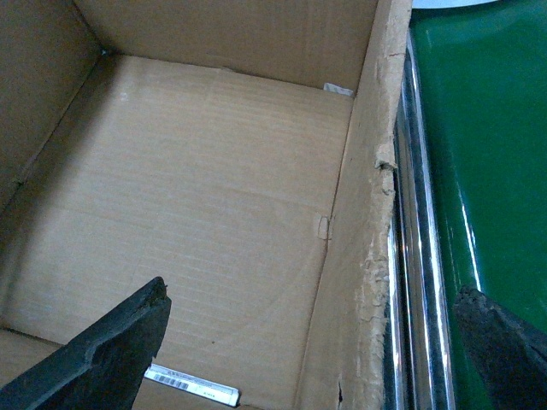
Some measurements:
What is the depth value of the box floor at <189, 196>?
0.314m
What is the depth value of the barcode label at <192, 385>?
0.252m
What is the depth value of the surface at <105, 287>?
0.283m
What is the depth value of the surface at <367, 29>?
0.279m
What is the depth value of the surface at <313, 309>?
0.262m
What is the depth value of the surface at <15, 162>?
0.318m
